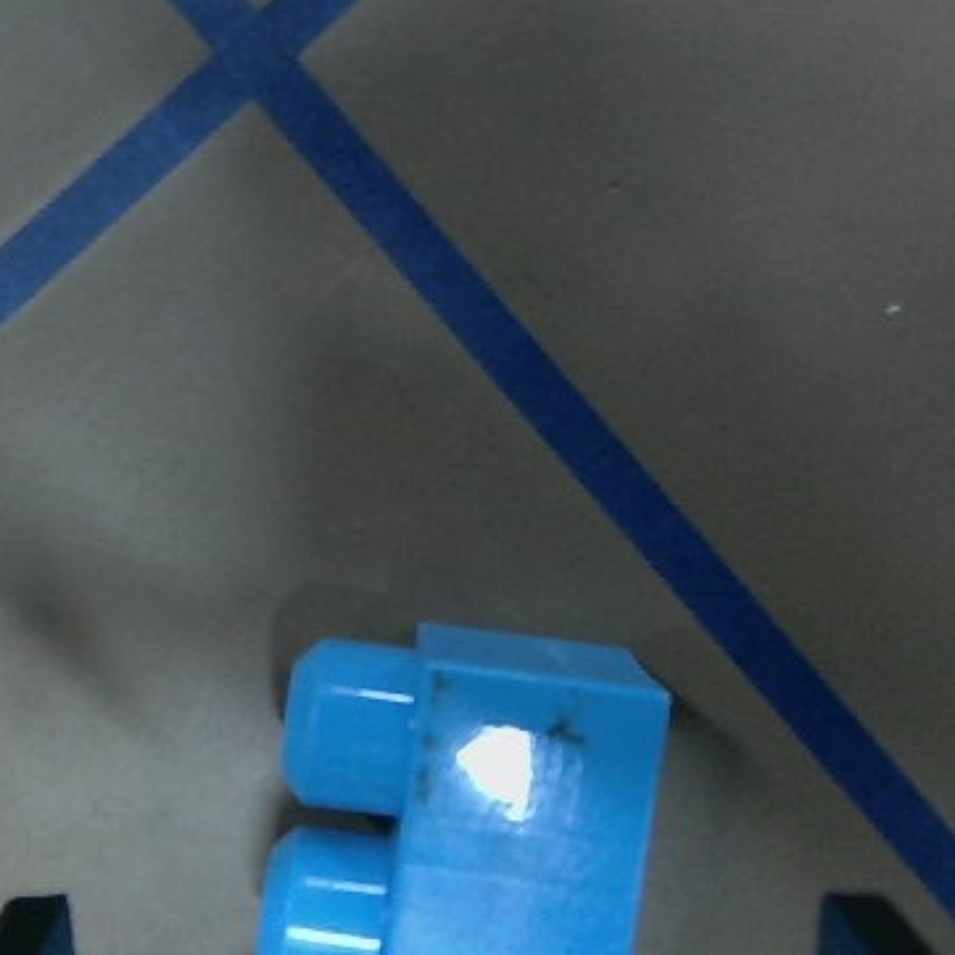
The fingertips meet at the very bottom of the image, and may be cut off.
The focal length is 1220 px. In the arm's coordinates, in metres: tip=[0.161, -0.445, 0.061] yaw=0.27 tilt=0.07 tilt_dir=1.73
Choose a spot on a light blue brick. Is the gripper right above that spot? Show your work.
Light blue brick: pixel (468, 898)
Spot straight below the gripper: (440, 851)
Offset right in the picture ≈ 0.004 m
Offset up in the picture ≈ -0.007 m
Picture right, in the arm's axes = (cos(yaw), sin(yaw)) = (cos(0.27), sin(0.27)) = (0.964, 0.267)
Picture up, in the arm's axes = (-sin(yaw), cos(yaw)) = (-0.267, 0.964)
Move = offset right × picture right + offset up × picture up = 0.004 × (0.964, 0.267) + (-0.007) × (-0.267, 0.964) = (0.006, -0.006) m
Target = tip + move = (0.161, -0.445) + (0.006, -0.006) = (0.167, -0.451) m
Distance to move = √(0.006² + (-0.006)²) = 0.008 m
Lined up (within 0.02 m)? 0.008 < 0.02, so yes
